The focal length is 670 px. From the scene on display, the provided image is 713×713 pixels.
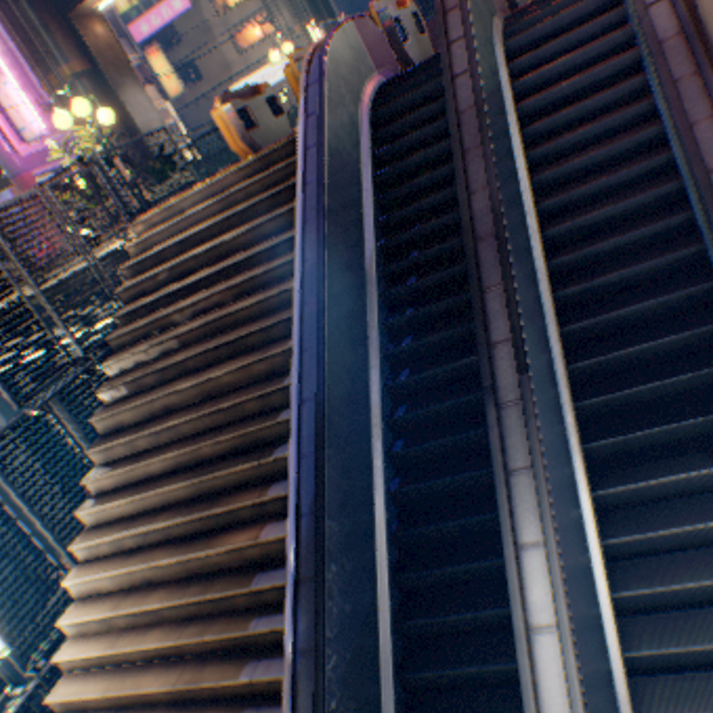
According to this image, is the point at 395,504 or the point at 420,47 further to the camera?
the point at 420,47

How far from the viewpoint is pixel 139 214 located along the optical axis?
38.7ft

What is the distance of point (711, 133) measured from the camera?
5393mm

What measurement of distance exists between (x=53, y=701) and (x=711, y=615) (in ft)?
22.8

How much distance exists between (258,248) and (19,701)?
19.5 ft

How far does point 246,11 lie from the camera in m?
52.1

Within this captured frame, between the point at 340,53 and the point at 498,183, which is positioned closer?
the point at 498,183

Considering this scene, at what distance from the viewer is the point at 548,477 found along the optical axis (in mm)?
4862

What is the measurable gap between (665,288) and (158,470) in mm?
6188

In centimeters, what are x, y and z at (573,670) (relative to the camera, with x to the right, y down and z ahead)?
(139, 199, 417)

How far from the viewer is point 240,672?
6475mm

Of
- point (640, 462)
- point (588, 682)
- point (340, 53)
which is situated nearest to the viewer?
point (588, 682)

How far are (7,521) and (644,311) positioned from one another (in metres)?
7.59

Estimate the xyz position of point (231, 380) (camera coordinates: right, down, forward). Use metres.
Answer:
(-1.50, 0.30, 8.28)

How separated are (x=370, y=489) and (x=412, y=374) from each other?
1.41 metres

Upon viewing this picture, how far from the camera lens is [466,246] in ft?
20.0

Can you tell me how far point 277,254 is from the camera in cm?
888

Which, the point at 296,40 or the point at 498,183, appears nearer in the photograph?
the point at 498,183

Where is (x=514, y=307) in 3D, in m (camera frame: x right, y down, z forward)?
(1.33, -0.40, 5.52)

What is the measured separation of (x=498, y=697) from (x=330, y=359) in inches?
131

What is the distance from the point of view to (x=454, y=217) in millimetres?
7899

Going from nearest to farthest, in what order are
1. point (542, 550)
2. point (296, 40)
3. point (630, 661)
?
point (542, 550), point (630, 661), point (296, 40)

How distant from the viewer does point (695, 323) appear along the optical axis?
5.75m
